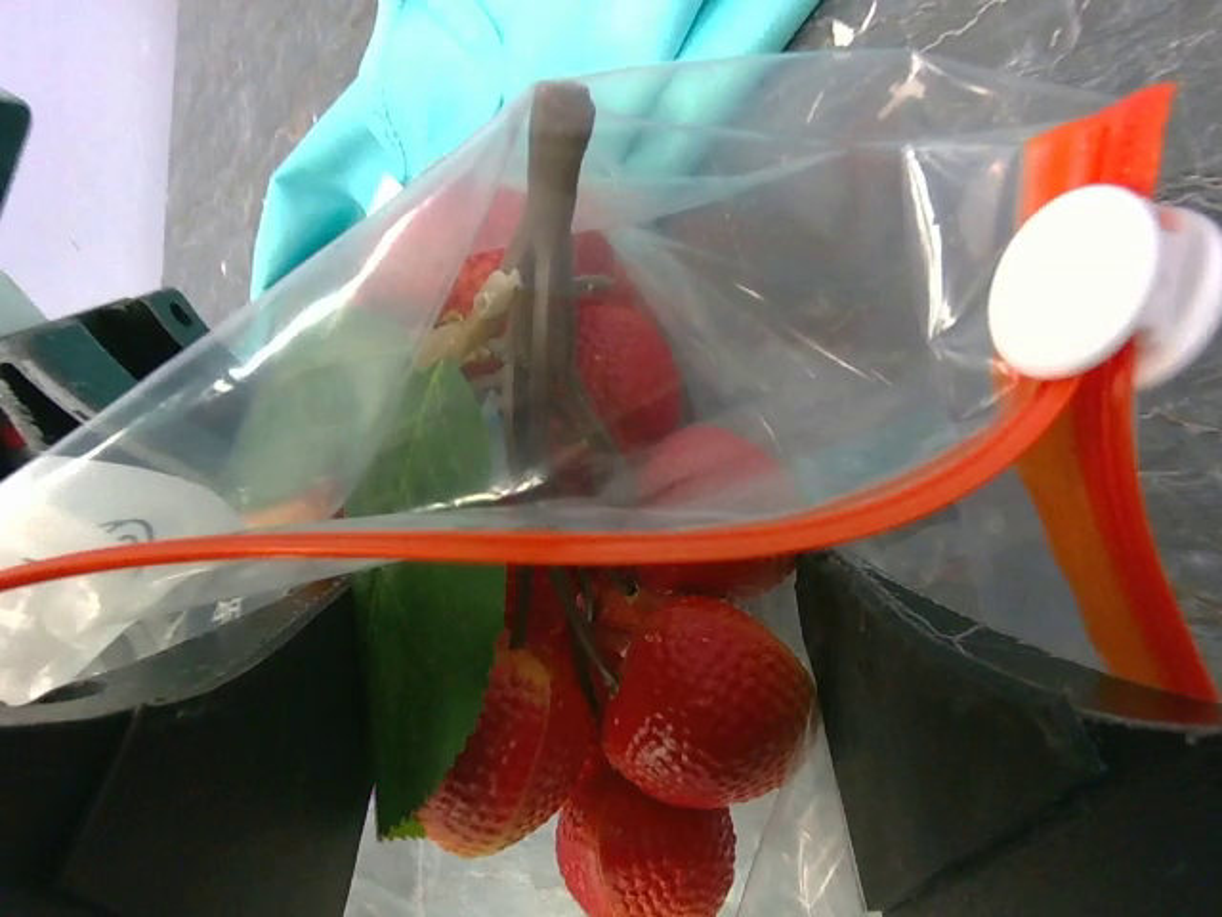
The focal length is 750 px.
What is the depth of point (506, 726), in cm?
11.8
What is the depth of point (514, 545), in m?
0.105
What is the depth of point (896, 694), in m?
0.094
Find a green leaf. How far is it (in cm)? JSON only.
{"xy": [430, 616], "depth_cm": 11.3}
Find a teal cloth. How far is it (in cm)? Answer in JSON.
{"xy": [447, 62], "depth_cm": 25.4}
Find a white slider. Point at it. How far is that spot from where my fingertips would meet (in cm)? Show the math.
Where the fingertips would meet: pixel (601, 545), depth ≈ 14.9 cm
White slider: pixel (1110, 268), depth ≈ 11.3 cm
Ahead = object depth − fingertip depth = 11.3 − 14.9 = -3.6 cm
Right of the fingertips ≈ 7.8 cm
Down from the fingertips ≈ -4.6 cm
Total distance = √(ahead² + right² + down²) = √((-3.6)² + 7.8² + (-4.6)²) = 9.7 cm
